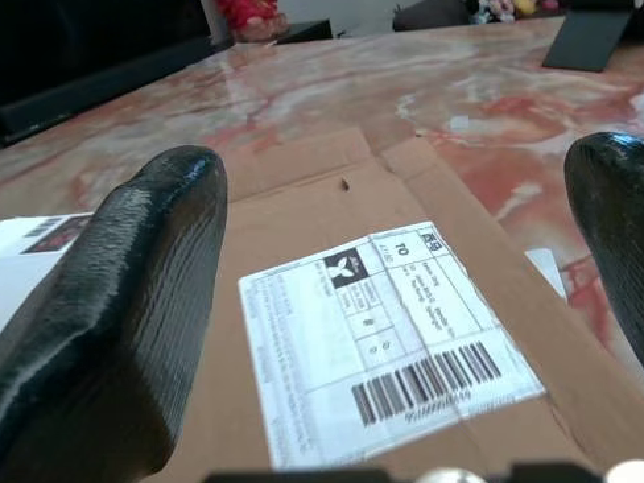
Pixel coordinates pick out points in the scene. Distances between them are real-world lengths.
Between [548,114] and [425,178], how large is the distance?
5.77 inches

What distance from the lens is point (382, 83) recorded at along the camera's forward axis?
1.880ft

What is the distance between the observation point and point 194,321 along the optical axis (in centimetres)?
7.9

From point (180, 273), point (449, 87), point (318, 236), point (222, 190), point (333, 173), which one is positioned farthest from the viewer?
point (449, 87)

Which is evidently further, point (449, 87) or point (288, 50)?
point (288, 50)

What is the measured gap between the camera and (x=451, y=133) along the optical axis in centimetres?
40.2

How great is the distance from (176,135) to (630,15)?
0.47m

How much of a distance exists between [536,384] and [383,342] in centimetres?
5.9

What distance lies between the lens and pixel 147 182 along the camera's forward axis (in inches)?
2.98

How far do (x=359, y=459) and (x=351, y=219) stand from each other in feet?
0.48

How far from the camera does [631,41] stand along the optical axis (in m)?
0.51

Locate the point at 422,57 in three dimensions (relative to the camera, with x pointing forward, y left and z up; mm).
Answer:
(635, -123, 225)

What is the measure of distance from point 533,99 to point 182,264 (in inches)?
16.94

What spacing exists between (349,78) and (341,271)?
424 mm

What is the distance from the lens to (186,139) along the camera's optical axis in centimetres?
56.3

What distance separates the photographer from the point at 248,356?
0.22 metres

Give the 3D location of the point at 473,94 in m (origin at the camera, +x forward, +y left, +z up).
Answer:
(0.477, -0.139, 0.135)

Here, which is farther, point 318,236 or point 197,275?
point 318,236

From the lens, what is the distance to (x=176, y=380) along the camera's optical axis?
0.07 m

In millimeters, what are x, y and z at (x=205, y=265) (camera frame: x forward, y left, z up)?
(84, 18, -4)

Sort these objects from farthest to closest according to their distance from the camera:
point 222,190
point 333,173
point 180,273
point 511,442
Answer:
point 333,173, point 511,442, point 222,190, point 180,273

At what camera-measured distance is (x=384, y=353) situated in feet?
0.68

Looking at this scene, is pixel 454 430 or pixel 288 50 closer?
pixel 454 430
